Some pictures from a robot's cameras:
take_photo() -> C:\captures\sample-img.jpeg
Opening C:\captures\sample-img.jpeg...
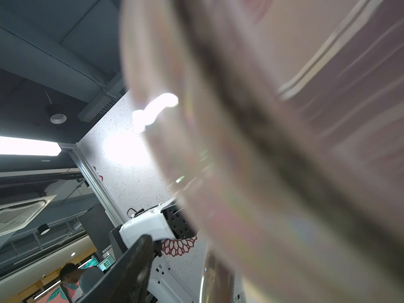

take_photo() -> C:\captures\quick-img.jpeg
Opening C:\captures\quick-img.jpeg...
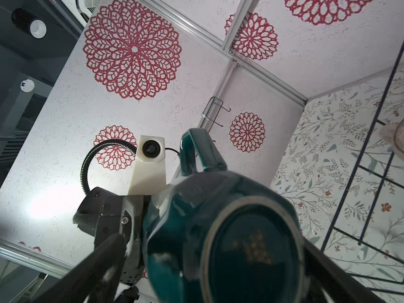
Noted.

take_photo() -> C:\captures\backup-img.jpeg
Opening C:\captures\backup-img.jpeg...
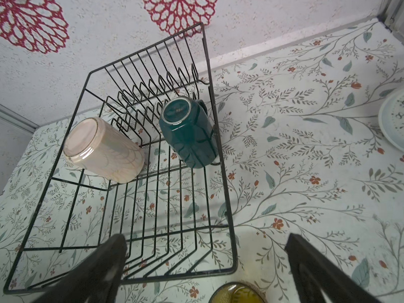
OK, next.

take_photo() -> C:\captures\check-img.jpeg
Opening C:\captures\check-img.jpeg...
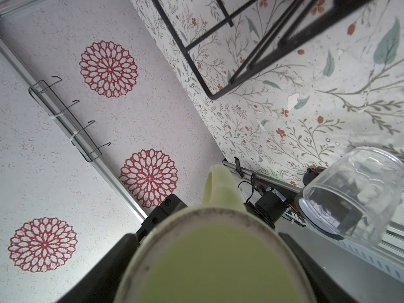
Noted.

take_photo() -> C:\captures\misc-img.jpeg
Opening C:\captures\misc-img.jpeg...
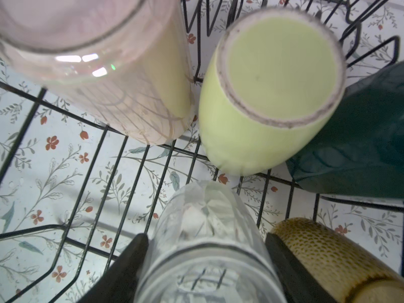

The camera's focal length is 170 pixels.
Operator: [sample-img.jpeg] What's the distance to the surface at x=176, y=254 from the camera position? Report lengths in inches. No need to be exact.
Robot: The surface at x=176, y=254 sits about 28 in away.
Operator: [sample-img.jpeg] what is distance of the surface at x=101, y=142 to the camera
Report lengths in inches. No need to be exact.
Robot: About 31 in.
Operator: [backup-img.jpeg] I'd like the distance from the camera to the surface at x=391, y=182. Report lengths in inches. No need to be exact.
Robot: About 9 in.
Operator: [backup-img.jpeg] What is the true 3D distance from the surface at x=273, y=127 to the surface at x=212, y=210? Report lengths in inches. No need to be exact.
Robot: Looks like 8 in.
